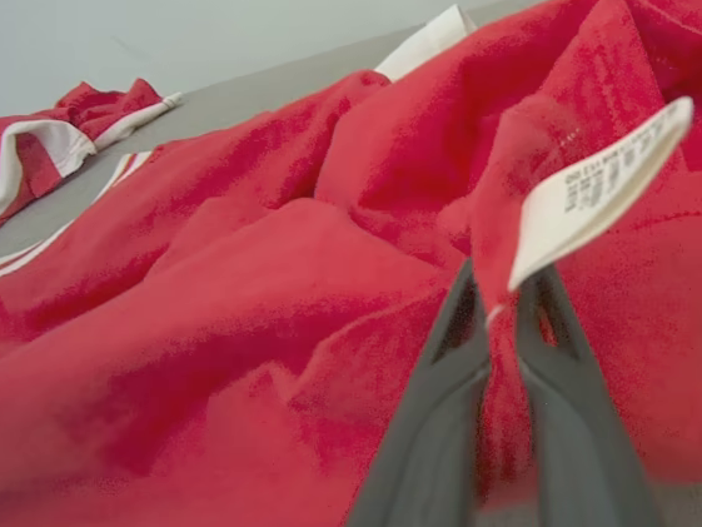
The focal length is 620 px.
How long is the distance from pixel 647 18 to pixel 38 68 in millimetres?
927

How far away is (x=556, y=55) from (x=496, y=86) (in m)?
0.022

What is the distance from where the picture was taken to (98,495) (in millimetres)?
204

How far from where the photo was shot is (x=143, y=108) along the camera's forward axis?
1.845ft

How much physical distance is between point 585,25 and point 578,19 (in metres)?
0.011

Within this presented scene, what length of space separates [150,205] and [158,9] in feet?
1.875

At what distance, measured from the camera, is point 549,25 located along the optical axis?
0.616 ft

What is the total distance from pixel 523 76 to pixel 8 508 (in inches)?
8.26

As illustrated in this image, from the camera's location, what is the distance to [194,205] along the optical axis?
0.287 meters

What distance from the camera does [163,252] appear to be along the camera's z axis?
284 mm

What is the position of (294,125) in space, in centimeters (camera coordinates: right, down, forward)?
(-2.2, -5.8, 27.2)

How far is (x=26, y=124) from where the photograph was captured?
0.504 meters

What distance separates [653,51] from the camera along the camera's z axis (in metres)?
0.175

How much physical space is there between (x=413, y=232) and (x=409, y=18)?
1.695 ft

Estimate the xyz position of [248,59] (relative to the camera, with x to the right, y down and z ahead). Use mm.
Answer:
(-114, -239, 776)

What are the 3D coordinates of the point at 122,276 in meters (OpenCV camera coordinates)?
(-0.092, 0.005, 0.293)

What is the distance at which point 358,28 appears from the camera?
26.81 inches

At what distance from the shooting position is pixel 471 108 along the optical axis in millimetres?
200
